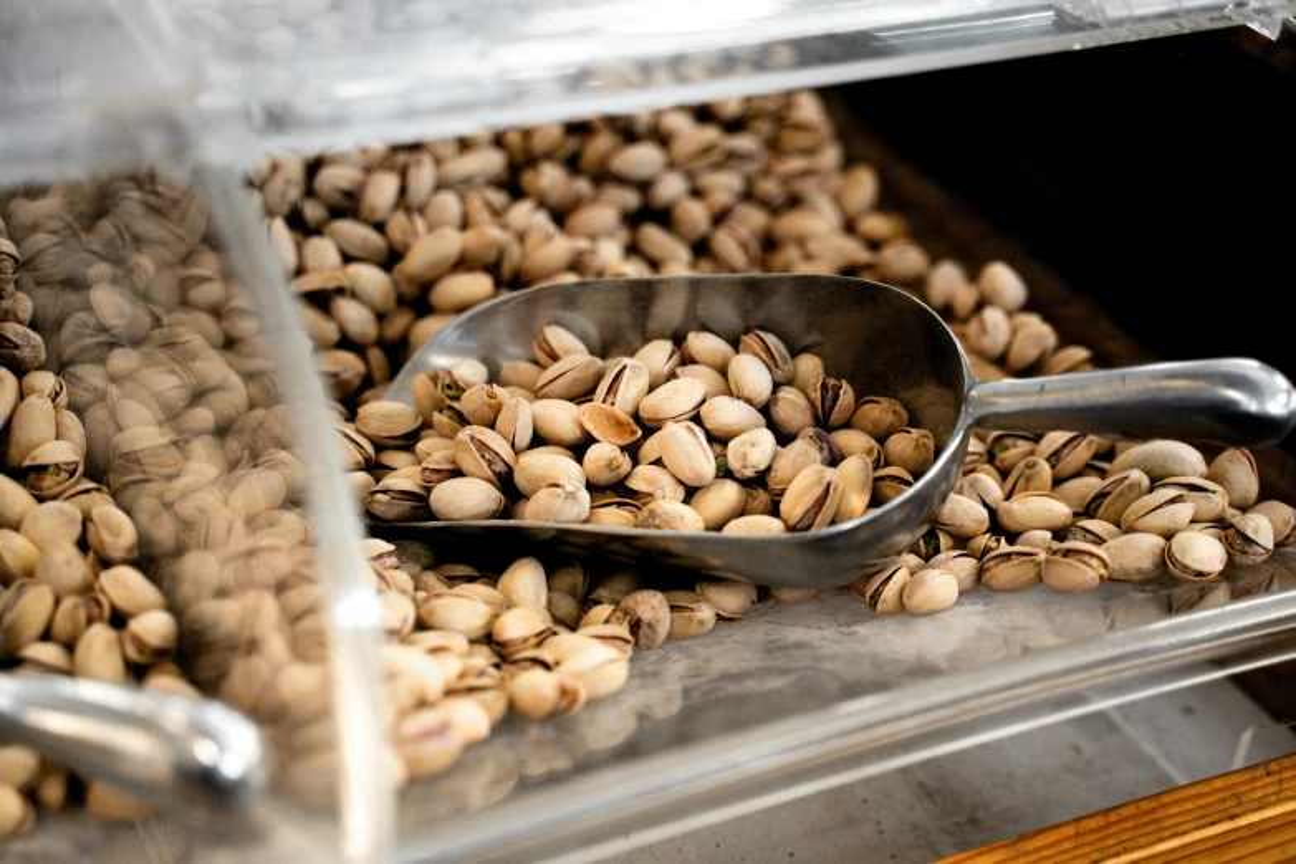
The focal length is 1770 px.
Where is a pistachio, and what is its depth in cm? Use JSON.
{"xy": [1161, 460], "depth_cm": 40.1}
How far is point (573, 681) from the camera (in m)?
0.33
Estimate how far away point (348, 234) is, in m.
0.46
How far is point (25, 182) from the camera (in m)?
0.36
